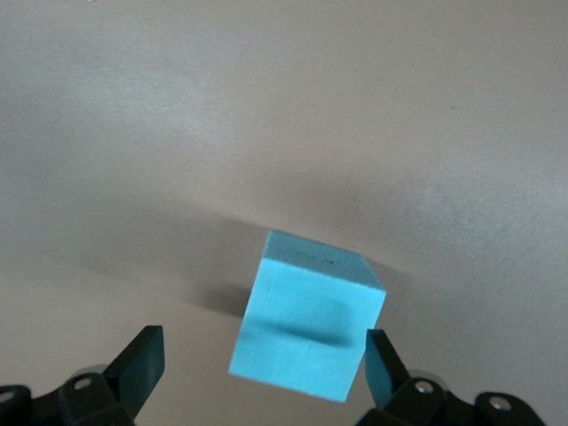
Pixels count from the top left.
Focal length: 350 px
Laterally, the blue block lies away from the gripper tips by 0.024 m to the right.
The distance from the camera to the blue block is 0.157 m.
